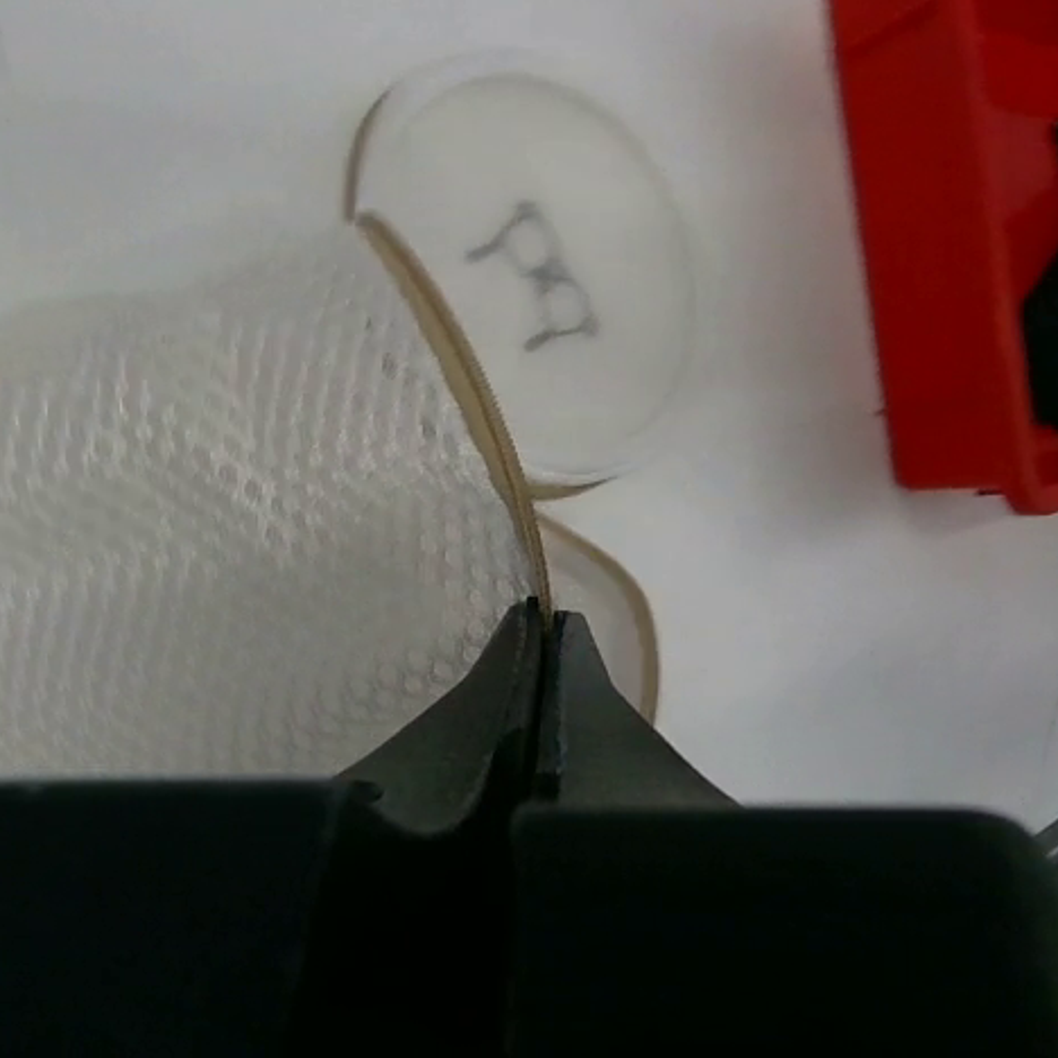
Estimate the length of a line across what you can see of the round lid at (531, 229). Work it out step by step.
Actual size ≈ 15.6 cm
Opposite edges: (428, 72), (659, 423)
Apparent size = √((659 - 428)² + (423 - 72)²) = 420 px
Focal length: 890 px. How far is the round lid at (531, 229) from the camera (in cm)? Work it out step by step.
Depth = focal length · actual size / apparent size = 890 · 15.6 / 420 = 33.1 cm
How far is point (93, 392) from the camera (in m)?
0.223
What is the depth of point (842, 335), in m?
0.434
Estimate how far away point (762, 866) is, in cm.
3.2
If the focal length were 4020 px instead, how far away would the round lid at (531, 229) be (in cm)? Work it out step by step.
Depth = focal length · actual size / apparent size = 4020 · 15.6 / 420 = 149.3 cm
